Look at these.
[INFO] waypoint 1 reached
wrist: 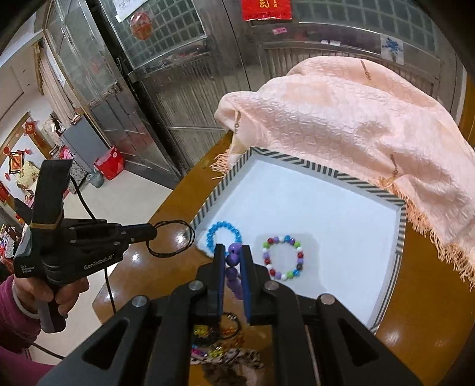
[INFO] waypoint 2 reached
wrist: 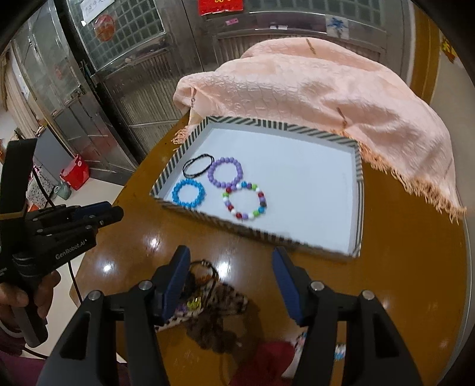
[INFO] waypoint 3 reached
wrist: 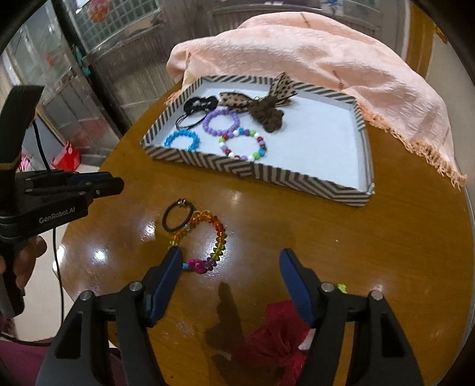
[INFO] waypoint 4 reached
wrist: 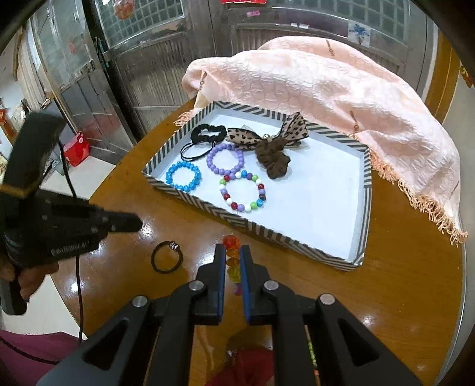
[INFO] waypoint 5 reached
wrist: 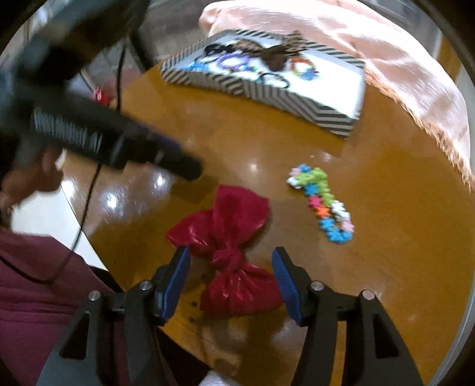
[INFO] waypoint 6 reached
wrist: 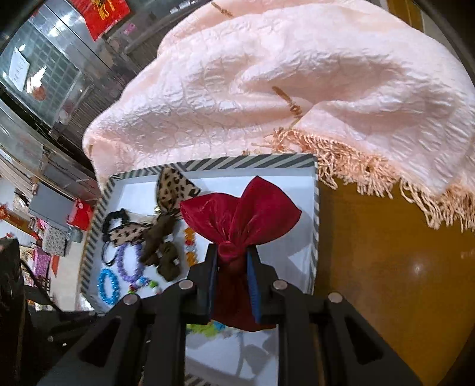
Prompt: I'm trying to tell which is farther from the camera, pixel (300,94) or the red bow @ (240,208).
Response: pixel (300,94)

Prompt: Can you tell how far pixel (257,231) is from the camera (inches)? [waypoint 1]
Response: about 11.6 inches

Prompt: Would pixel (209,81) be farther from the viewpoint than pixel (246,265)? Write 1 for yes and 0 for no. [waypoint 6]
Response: 1

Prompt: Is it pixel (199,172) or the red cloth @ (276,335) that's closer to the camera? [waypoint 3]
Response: the red cloth @ (276,335)

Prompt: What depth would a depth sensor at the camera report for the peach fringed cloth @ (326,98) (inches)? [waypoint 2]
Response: about 12.2 inches

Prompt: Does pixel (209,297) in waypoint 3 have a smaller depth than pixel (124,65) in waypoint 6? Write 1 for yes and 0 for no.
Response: 1

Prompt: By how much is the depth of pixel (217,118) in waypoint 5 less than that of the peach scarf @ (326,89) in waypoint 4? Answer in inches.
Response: 2.7 inches

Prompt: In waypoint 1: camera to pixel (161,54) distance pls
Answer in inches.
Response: about 25.2 inches

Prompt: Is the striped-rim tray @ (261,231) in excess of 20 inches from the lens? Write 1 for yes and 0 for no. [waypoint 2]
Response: 0

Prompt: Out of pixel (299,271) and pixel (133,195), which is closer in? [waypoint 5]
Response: pixel (299,271)

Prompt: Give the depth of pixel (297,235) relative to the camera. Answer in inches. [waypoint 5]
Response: about 5.9 inches

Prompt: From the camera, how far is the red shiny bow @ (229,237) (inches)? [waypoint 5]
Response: about 5.4 inches

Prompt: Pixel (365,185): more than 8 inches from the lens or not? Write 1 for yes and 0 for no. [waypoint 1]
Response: 1

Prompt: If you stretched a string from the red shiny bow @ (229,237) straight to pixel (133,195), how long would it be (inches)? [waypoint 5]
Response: about 5.2 inches

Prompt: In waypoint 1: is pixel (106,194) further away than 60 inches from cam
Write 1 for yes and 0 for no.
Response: 1

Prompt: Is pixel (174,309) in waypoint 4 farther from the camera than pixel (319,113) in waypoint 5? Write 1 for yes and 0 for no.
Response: 0

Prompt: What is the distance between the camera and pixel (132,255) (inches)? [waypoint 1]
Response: about 13.5 inches

